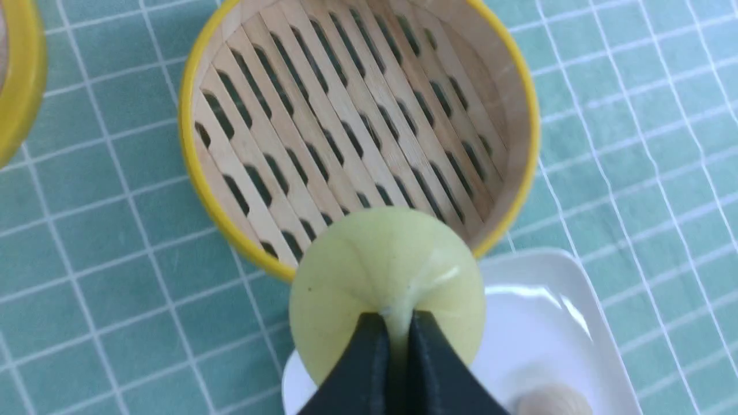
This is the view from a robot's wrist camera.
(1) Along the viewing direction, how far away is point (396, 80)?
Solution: Approx. 0.341 m
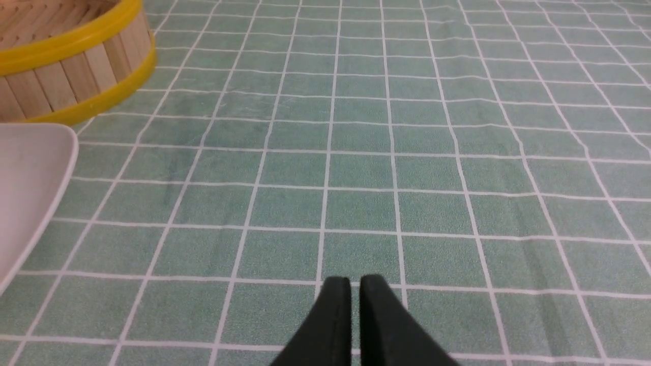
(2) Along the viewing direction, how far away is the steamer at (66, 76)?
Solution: Approx. 0.353 m
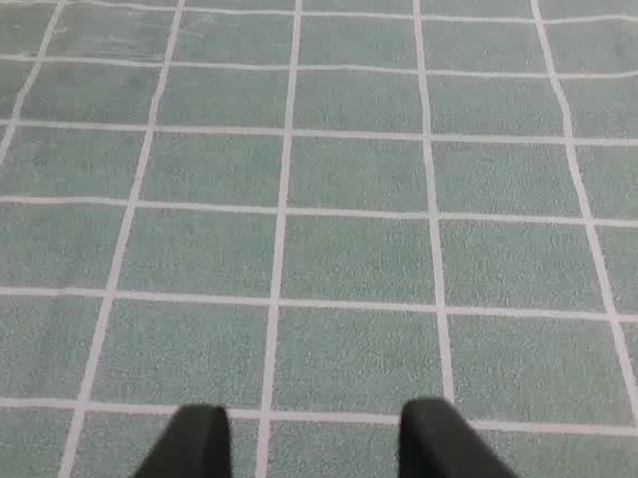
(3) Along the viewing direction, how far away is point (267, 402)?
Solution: Approx. 0.264 m
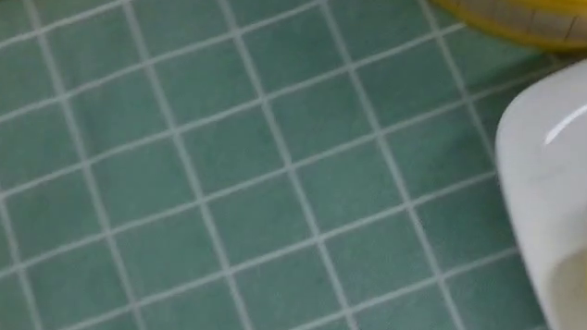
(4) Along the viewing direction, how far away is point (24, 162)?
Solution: Approx. 0.431 m
